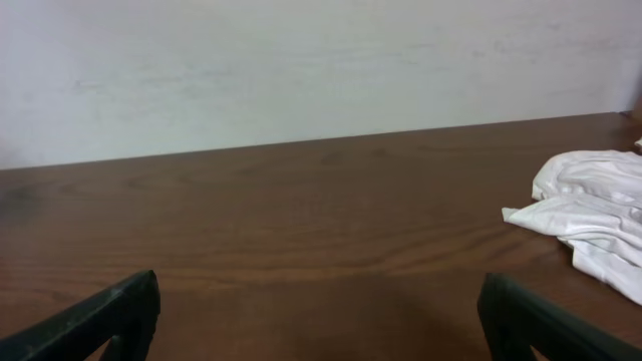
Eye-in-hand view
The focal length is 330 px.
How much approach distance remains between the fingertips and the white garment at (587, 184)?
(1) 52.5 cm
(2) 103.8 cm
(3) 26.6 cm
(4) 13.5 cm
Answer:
(3)
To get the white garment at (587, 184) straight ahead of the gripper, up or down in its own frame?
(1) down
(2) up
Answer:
(1)
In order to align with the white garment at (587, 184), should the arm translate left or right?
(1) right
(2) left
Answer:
(1)
